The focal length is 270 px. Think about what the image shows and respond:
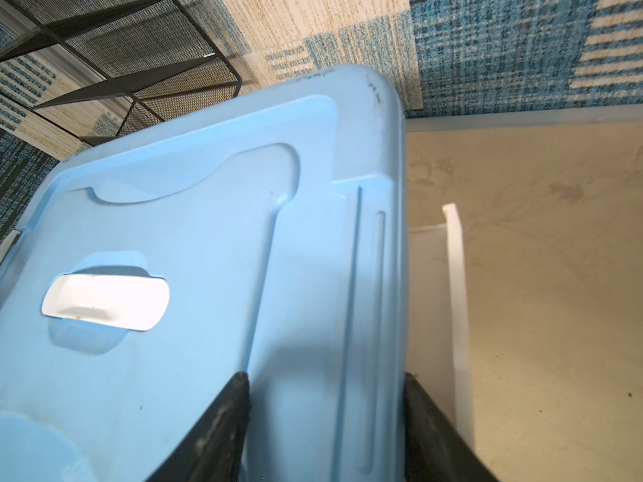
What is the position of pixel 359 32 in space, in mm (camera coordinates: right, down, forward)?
(42, -214, 293)

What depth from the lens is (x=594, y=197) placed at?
21.9cm

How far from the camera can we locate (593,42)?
0.751 ft

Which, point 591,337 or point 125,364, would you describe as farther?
point 591,337

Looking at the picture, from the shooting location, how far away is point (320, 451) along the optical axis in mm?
77

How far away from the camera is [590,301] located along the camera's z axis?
0.643 ft

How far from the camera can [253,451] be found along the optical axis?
0.087 metres

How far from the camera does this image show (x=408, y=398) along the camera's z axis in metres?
0.081

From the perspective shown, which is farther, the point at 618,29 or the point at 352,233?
the point at 618,29

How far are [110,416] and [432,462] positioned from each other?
0.438 ft

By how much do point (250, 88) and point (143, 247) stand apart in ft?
1.159

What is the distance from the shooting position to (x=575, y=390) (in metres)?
0.182

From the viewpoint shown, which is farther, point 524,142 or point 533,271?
point 524,142

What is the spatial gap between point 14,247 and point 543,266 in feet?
1.442

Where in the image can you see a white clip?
[455, 292]

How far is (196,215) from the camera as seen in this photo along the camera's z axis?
147mm

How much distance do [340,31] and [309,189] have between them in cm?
27.1

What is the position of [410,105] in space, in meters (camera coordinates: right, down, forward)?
(0.115, -0.165, 0.347)
